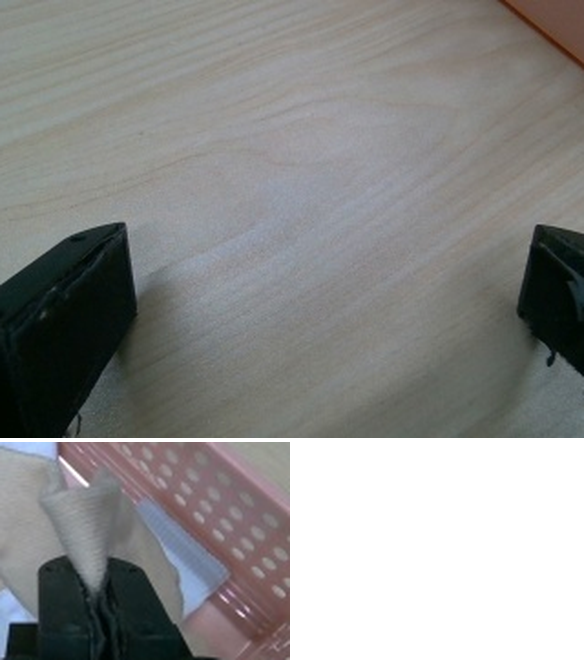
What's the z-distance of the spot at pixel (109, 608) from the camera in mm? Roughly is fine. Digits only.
93
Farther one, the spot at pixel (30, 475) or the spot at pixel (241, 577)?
spot at pixel (241, 577)
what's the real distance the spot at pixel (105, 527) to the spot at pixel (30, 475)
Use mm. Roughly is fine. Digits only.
34
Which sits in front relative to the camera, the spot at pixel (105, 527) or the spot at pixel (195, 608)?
spot at pixel (105, 527)
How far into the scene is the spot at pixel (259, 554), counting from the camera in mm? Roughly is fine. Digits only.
280
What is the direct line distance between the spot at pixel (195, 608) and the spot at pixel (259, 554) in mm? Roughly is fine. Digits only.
47
